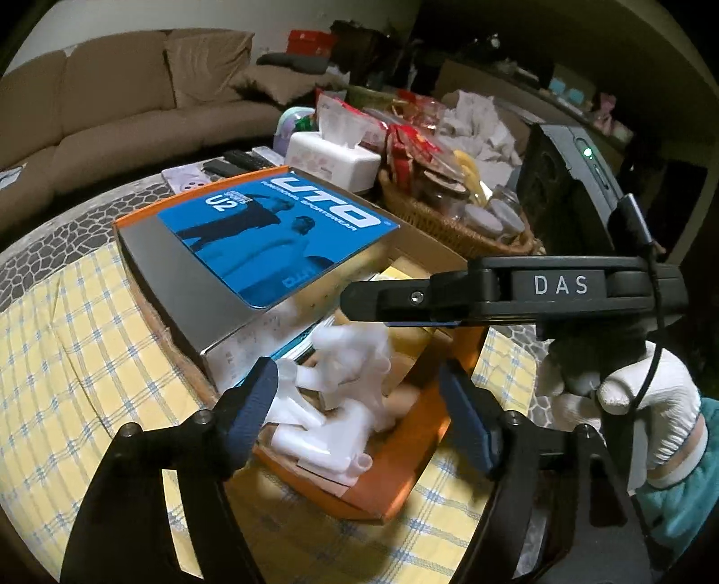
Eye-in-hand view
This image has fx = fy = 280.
Q: Which of these is closer to the viewer: the blue UTO box seen at x=279, y=234 or the white tissue box seen at x=333, y=157?
A: the white tissue box
B: the blue UTO box
A: B: the blue UTO box
Q: Which of these is closer to the viewer: the orange cardboard box seen at x=396, y=476 or the surface at x=406, y=276?
A: the orange cardboard box seen at x=396, y=476
B: the surface at x=406, y=276
A: A: the orange cardboard box seen at x=396, y=476
Q: Which of these is closer to the viewer: the surface at x=211, y=287 or the surface at x=263, y=123?
A: the surface at x=263, y=123
B: the surface at x=211, y=287
A: B: the surface at x=211, y=287
Q: Which of these is closer to the viewer: the surface at x=421, y=496 or the surface at x=176, y=434?
A: the surface at x=421, y=496
B: the surface at x=176, y=434
A: B: the surface at x=176, y=434
Q: Determine the distance from the orange cardboard box seen at x=396, y=476 to the surface at x=263, y=123.
A: 131.6 cm
B: 84.9 cm
A: A: 131.6 cm
Q: Depth reading at the surface at x=271, y=326?
A: 82.3 cm
B: 37.7 cm
C: 17.2 cm
A: C: 17.2 cm
Q: Depth estimate for the surface at x=195, y=288, please.
A: 27.8 cm
B: 15.2 cm
C: 93.1 cm
D: 50.9 cm
A: B: 15.2 cm
